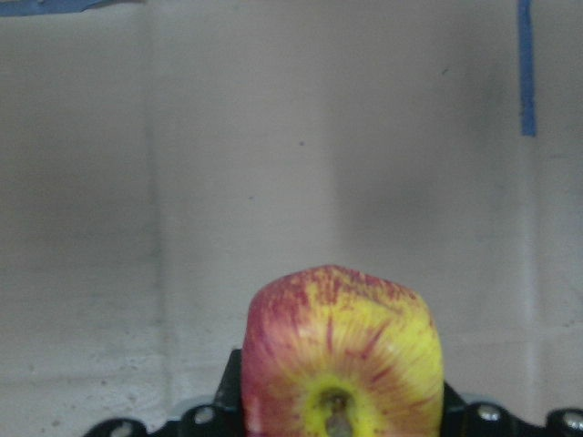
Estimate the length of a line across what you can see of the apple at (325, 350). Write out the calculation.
Actual span ≈ 6.3 cm
Edges: (241, 350), (440, 350)
Apparent span = 440 - 241 = 199 px
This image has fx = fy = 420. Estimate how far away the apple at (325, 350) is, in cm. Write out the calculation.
Depth = focal length * actual span / apparent span = 420 * 6.3 / 199 = 13.3 cm
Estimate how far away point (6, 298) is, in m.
0.270
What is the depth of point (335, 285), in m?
0.138
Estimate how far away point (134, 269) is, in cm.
27.1
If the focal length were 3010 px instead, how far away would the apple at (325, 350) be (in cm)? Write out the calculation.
Depth = focal length * actual span / apparent span = 3010 * 6.3 / 199 = 95.3 cm
